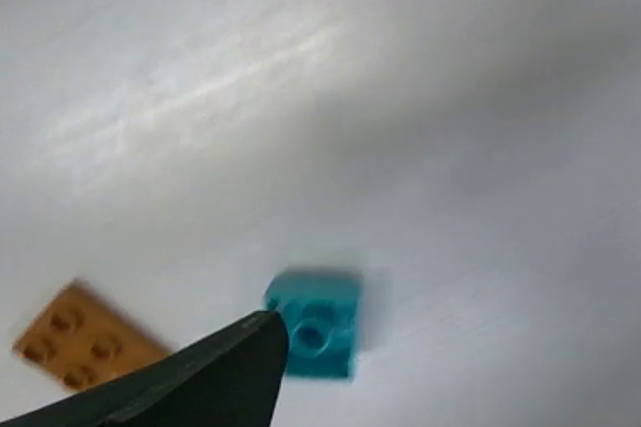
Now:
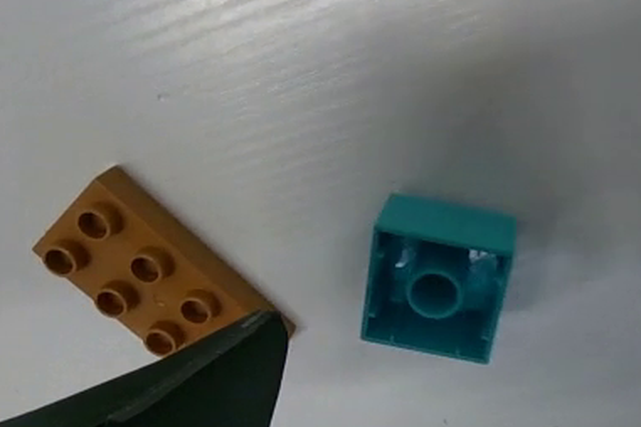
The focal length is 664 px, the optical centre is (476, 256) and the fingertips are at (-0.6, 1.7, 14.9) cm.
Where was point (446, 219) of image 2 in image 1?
[316, 286]
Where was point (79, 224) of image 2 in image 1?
[50, 324]
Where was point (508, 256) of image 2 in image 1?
[354, 310]
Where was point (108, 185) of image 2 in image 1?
[70, 293]
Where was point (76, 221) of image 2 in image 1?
[48, 322]
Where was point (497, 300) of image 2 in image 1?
[351, 341]
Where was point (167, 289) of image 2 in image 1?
[116, 366]
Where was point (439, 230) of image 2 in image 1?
[311, 293]
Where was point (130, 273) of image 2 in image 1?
[89, 356]
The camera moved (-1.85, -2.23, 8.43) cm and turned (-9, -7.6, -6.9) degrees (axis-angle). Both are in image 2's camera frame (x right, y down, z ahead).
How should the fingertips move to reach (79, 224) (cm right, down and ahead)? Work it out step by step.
Same point in image 1: (50, 324)
Lens distortion: small
Without the rotation = (50, 324) rotated by (9, 7.6, 6.9) degrees = (166, 175)
Disparity in x = 166 - 79 = 87 px
Pixels from centre = 166 - 476 = -310 px
Depth = (focal length · move right - pixels from centre · move ahead) / disparity = (664 · (-1.85) - (-310) · 8.43) / 87 = (-1228.4 - (-2613.3)) / 87 = 1384.9 / 87 = 15.9 cm
Right of the camera = (x - centre x) · depth / focal length = (79 - 476) · 15.9 / 664 = -9.5 cm
Down from the camera = (y - centre y) · depth / focal length = (224 - 256) · 15.9 / 664 = -0.8 cm
Offset = (right, down, depth) - fingertips = (-9.5, -0.8, 15.9) - (-0.6, 1.7, 14.9) = (-8.9, -2.5, 1.0) cm
Between the fingers? no
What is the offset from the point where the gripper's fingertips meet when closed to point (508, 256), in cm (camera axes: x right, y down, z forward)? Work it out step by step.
Same point in image 1: (354, 310)
Lens distortion: small
Without the rotation = (354, 310) rotated by (9, 7.6, 6.9) degrees = (444, 196)
Disparity in x = 444 - 508 = -64 px
Pixels from centre = 444 - 476 = -32 px
Depth = (focal length · move right - pixels from centre · move ahead) / disparity = (664 · (-1.85) - (-32) · 8.43) / (-64) = (-1228.4 - (-269.76)) / (-64) = -958.64 / (-64) = 15.0 cm
Right of the camera = (x - centre x) · depth / focal length = (508 - 476) · 15.0 / 664 = 0.7 cm
Down from the camera = (y - centre y) · depth / focal length = (256 - 256) · 15.0 / 664 = 0.0 cm
Offset = (right, down, depth) - fingertips = (0.7, 0.0, 15.0) - (-0.6, 1.7, 14.9) = (1.3, -1.7, 0.1) cm
Between the fingers? maybe
